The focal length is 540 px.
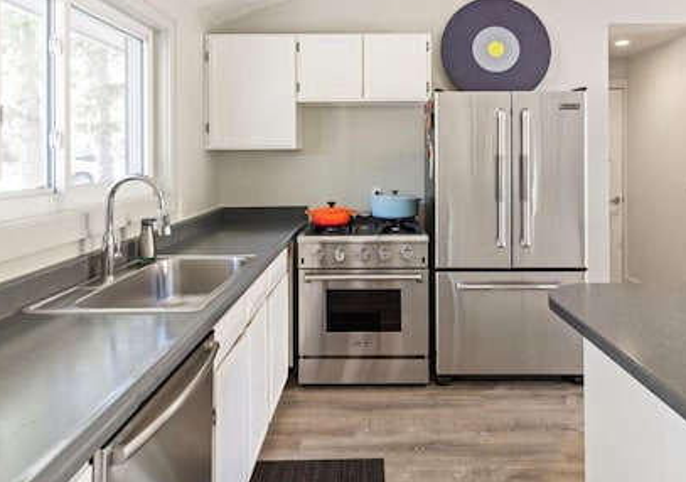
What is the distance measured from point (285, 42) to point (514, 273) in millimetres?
1942

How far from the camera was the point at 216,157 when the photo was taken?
3666 mm

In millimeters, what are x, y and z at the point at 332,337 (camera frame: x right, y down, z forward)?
(-50, 535, 3123)

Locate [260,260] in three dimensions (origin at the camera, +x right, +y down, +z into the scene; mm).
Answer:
(-327, 72, 2216)

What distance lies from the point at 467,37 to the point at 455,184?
3.64 feet

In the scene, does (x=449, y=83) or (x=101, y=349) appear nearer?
(x=101, y=349)

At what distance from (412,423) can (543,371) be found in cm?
92

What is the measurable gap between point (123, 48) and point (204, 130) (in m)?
0.83

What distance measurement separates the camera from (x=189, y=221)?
2959 millimetres

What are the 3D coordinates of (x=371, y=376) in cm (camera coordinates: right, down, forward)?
(17, 75, 313)

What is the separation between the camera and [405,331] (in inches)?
122

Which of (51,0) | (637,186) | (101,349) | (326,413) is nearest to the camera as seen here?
(101,349)

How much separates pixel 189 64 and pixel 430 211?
165 centimetres

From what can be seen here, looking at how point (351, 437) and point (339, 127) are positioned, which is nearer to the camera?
point (351, 437)

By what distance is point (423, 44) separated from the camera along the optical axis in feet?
10.6

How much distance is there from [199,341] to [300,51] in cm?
231

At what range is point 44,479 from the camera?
779mm

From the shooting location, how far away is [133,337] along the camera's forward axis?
1.32m

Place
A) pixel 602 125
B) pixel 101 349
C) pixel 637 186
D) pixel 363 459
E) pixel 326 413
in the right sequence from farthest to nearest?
1. pixel 637 186
2. pixel 602 125
3. pixel 326 413
4. pixel 363 459
5. pixel 101 349

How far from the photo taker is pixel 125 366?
1144mm

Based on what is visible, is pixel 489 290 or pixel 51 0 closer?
pixel 51 0

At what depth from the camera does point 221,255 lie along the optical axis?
235 cm

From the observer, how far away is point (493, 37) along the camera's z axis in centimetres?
342
